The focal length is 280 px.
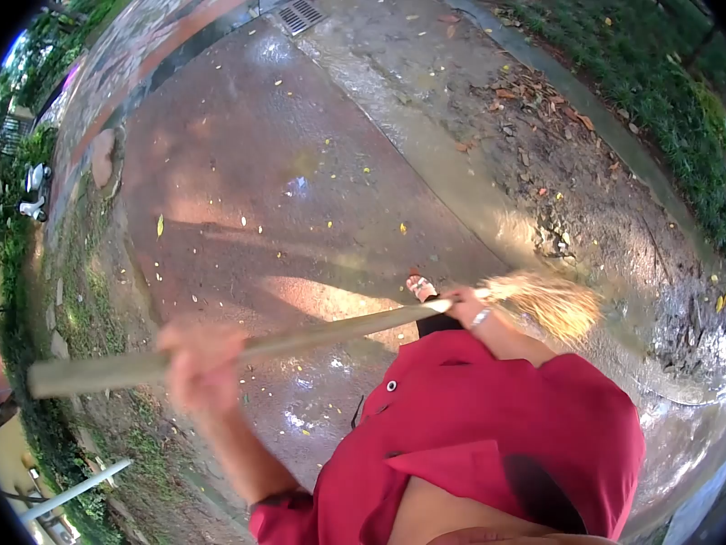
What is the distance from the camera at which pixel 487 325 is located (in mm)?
478

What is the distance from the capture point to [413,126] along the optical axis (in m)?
1.343

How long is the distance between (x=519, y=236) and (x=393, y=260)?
0.675 meters

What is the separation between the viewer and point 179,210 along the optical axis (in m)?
1.685

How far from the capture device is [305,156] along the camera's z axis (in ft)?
4.759

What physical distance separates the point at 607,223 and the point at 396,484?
173.8 cm

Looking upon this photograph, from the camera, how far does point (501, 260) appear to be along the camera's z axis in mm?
1278

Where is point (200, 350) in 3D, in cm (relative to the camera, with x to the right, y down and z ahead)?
(-13.2, 6.2, 19.3)

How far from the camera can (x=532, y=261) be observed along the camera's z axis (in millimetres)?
1248

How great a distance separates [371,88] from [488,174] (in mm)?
837

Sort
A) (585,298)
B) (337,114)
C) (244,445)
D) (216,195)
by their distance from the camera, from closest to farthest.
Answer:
(244,445) < (585,298) < (337,114) < (216,195)

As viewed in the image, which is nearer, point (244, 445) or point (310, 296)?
point (244, 445)

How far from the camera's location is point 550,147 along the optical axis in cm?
117.3

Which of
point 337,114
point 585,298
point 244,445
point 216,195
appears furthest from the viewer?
point 216,195

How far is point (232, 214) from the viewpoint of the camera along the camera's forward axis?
158.1 cm

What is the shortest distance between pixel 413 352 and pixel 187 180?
1.951 m

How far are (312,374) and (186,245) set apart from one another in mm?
1237

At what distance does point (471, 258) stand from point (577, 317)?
2.201ft

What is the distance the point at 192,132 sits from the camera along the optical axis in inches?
64.76

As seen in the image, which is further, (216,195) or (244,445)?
(216,195)

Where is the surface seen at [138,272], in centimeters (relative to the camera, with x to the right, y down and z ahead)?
(-196.8, -0.9, 186.5)

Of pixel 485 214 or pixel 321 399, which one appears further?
pixel 321 399

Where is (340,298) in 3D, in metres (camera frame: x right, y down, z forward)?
(-0.119, 0.134, 1.452)
